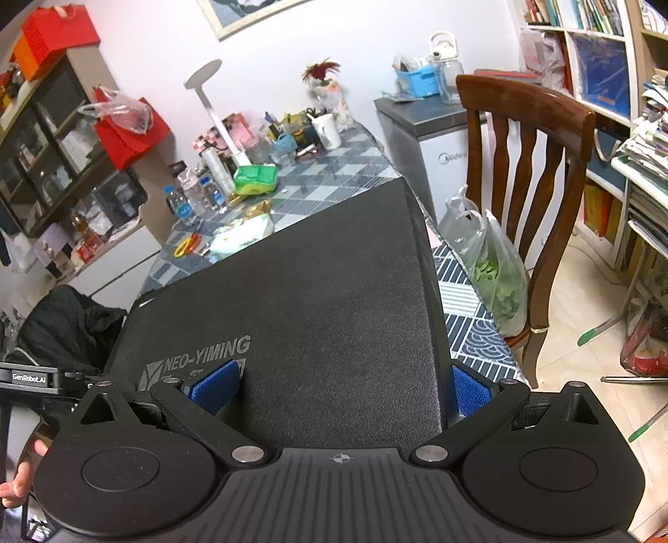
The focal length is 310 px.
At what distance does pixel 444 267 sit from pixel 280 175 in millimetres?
790

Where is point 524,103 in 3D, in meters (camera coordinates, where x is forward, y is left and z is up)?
(0.479, -0.378, 0.379)

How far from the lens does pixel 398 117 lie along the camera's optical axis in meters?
0.954

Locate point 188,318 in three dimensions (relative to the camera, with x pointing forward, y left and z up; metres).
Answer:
(0.188, 0.100, -0.021)

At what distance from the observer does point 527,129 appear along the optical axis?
0.532 meters

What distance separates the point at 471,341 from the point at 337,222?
298 mm

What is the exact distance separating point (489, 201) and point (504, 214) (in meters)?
0.140

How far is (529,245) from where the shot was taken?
642 millimetres

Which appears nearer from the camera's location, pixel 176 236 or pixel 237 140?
pixel 176 236

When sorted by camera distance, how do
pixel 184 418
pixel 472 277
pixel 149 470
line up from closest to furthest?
pixel 149 470 → pixel 184 418 → pixel 472 277

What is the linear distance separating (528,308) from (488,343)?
37.2 centimetres

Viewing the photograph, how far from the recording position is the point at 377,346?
0.111m

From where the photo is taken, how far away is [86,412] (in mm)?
60

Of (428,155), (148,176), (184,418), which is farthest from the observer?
(148,176)

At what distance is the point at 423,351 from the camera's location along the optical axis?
10.1cm

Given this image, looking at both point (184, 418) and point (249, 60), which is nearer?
point (184, 418)

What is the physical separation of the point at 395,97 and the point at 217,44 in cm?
81.2

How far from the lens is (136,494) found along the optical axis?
1.44 inches

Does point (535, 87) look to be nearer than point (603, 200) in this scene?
Yes

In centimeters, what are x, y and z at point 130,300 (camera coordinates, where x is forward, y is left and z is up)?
(134.1, 108.1, -6.6)

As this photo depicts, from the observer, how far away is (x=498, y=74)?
0.939m

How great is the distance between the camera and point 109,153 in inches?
35.27

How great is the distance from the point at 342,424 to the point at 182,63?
1.547 metres
